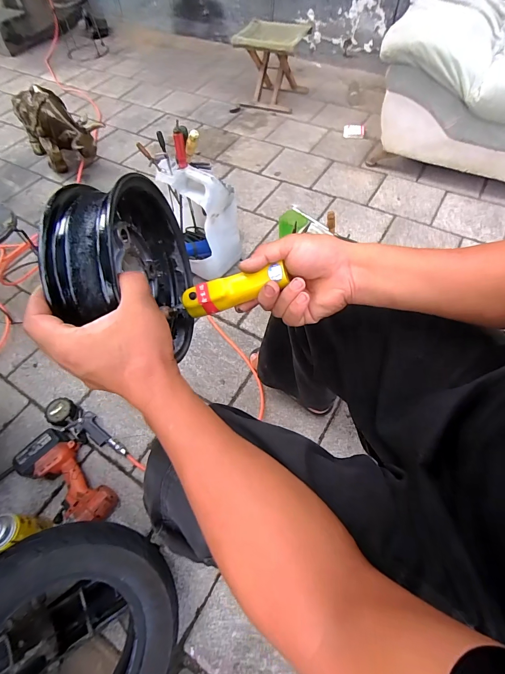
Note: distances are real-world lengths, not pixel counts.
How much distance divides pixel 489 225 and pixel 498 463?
1311 millimetres

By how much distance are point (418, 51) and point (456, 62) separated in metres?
0.14

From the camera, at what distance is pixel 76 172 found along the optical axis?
4.830 ft

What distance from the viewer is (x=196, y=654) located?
0.61m

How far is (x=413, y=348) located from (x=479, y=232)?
1.08 m

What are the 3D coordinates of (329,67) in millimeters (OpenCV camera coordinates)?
(465, -1633, 1974)

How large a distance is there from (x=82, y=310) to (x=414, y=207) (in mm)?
1379

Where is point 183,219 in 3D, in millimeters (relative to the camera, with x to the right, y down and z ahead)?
(-239, -408, 1129)

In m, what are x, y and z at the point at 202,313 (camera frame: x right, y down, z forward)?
(-0.067, -0.032, 0.433)

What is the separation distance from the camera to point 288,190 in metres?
1.39

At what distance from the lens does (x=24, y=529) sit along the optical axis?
63.9 centimetres

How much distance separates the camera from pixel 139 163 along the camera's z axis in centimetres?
150.0

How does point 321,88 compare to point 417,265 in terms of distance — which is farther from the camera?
point 321,88

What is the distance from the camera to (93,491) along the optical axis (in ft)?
2.39

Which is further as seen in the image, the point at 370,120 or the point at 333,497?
the point at 370,120

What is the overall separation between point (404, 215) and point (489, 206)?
0.34m

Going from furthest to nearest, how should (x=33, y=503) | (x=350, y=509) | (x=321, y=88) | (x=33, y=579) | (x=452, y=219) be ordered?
(x=321, y=88) > (x=452, y=219) > (x=33, y=503) > (x=33, y=579) > (x=350, y=509)

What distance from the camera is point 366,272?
0.37 m

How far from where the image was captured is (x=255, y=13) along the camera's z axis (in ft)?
6.52

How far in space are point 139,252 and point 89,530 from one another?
42.9 centimetres

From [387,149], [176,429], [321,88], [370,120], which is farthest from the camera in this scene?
[321,88]

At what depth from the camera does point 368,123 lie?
163.5cm

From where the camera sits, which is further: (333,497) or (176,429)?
(333,497)
